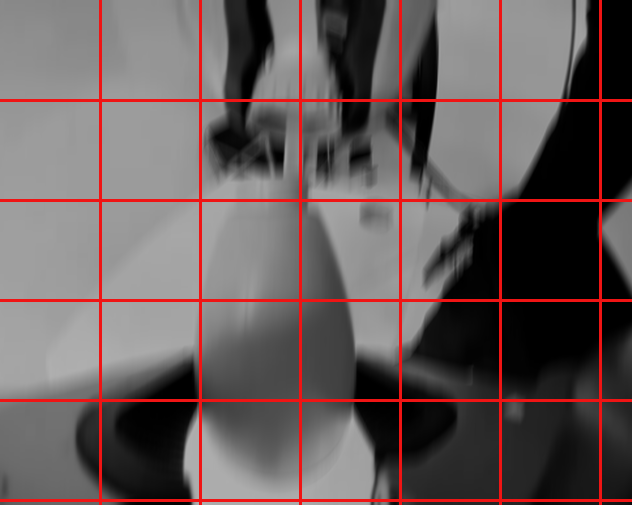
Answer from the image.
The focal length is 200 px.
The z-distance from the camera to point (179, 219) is 44.4 centimetres.
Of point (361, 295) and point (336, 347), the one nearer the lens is point (336, 347).
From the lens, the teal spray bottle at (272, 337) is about 5.5 centimetres away.
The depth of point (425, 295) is 115.8 centimetres.
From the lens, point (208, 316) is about 5.7 centimetres away.
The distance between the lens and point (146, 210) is 85.3 centimetres.
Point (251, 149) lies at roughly 96.7 centimetres from the camera.
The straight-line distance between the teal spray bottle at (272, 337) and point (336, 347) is 2.3 centimetres.
